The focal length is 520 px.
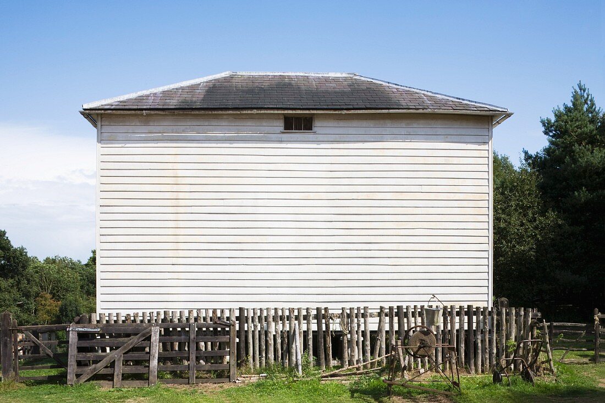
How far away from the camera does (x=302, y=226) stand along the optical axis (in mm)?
13930

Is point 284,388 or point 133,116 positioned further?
point 133,116

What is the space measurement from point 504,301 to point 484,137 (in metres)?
4.44

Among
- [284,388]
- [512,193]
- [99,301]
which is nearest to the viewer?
[284,388]

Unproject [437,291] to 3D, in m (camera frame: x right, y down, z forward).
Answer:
(3.61, 2.41, 13.91)

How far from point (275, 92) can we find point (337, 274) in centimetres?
560

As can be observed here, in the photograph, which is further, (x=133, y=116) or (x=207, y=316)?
(x=133, y=116)

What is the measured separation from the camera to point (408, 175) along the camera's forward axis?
559 inches

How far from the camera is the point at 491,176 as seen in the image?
14.3 metres

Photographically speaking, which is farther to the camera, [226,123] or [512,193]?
[512,193]

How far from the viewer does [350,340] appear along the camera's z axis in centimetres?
1197

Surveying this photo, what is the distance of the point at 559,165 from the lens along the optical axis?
28.2m

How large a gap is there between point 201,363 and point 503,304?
770 centimetres

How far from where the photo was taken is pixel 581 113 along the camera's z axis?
92.4 feet

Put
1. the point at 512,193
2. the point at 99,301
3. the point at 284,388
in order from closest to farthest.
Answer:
the point at 284,388
the point at 99,301
the point at 512,193

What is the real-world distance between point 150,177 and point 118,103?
88.0 inches

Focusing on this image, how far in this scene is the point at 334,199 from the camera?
1409 centimetres

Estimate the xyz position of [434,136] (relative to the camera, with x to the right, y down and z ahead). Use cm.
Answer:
(363, -178, 1427)

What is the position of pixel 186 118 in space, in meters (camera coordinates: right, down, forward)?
(-3.13, -2.25, 14.08)

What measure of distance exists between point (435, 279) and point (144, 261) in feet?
25.4

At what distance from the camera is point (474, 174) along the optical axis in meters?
14.3

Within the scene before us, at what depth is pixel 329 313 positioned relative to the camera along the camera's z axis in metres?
13.4

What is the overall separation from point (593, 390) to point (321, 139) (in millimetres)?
8482
